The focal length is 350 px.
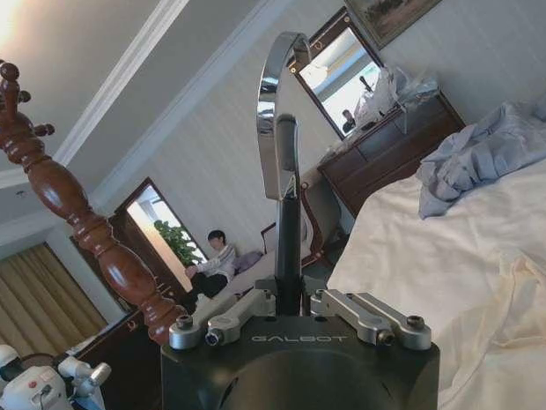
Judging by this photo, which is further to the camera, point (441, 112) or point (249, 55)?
point (249, 55)

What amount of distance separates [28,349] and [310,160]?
3.835 metres

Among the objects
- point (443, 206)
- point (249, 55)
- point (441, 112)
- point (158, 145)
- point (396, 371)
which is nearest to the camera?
point (396, 371)

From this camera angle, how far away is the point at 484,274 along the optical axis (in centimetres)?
50.5

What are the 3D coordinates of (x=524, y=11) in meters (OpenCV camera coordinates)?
(1.857, -1.434, 2.556)

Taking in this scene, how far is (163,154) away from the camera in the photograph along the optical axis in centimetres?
419.4

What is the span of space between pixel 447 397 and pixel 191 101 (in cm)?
387.5

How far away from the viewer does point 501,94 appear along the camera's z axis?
274.5 cm

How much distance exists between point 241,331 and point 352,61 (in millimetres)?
3310

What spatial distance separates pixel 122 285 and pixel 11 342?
429.8 cm

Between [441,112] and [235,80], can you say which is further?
[235,80]

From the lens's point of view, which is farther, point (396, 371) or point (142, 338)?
point (142, 338)

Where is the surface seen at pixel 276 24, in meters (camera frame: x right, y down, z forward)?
(0.028, -1.702, 3.243)

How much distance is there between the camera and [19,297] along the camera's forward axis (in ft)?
13.523

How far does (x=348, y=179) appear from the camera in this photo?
2982mm

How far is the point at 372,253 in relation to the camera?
92.2 centimetres

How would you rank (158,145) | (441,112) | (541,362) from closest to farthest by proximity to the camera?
1. (541,362)
2. (441,112)
3. (158,145)

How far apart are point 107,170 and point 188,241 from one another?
1.341m

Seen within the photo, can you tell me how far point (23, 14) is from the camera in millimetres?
1934

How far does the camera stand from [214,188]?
4051 mm

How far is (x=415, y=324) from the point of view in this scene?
12.7 cm

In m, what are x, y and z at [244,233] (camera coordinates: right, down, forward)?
(-0.338, 0.332, 4.061)

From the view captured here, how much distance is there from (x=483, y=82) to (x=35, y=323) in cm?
532.5
